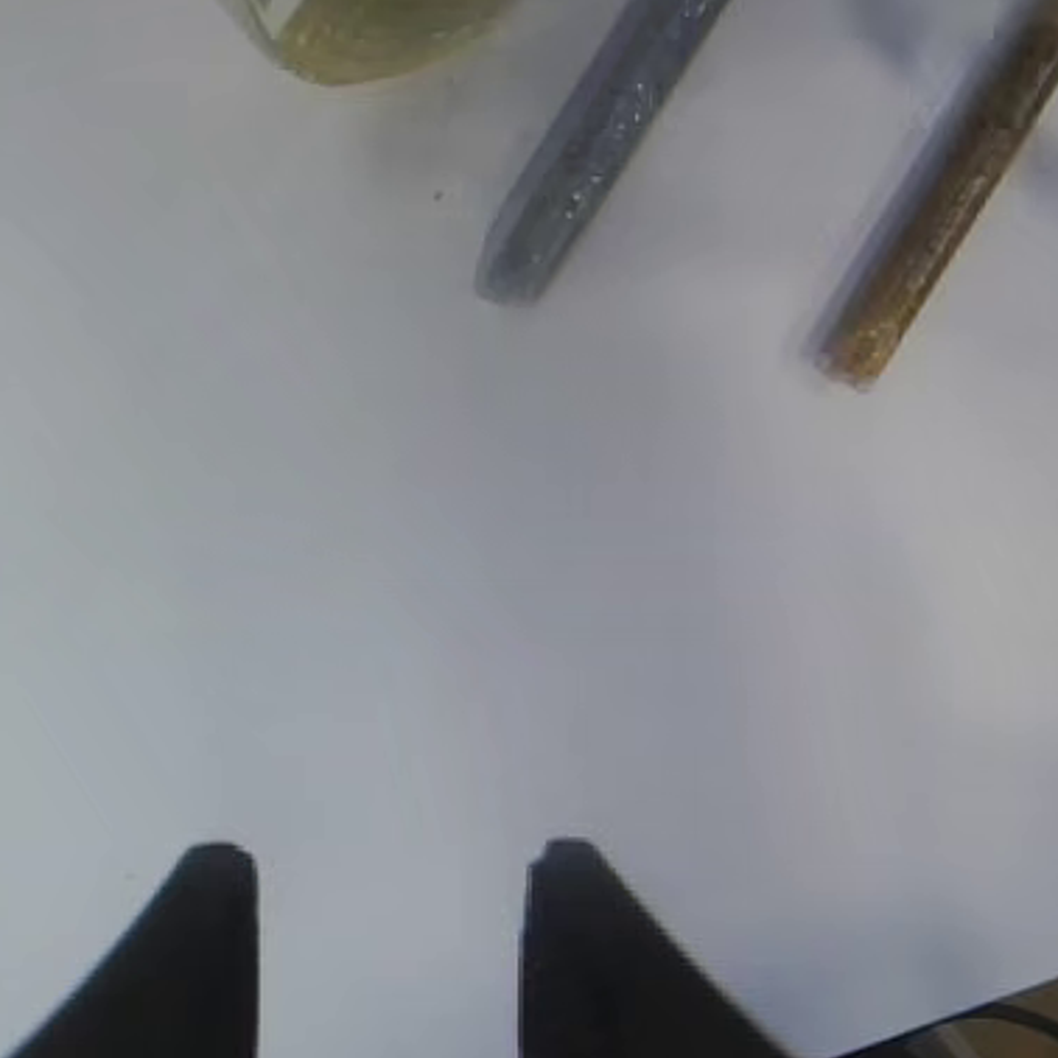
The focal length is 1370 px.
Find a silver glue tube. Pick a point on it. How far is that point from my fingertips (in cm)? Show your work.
Where the fingertips would meet: pixel (394, 938), depth ≈ 12.0 cm
Silver glue tube: pixel (614, 118), depth ≈ 31.1 cm
Ahead = object depth - fingertip depth = 31.1 - 12.0 = 19.1 cm
Right of the fingertips ≈ 5.3 cm
Down from the fingertips ≈ -13.4 cm
Total distance = √(ahead² + right² + down²) = √(19.1² + 5.3² + (-13.4)²) = 23.9 cm
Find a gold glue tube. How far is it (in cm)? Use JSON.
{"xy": [972, 149], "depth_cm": 33.6}
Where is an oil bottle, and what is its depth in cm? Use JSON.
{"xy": [370, 1], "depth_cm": 25.7}
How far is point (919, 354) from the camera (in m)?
0.342
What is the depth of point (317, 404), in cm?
30.6
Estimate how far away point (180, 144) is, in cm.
29.5
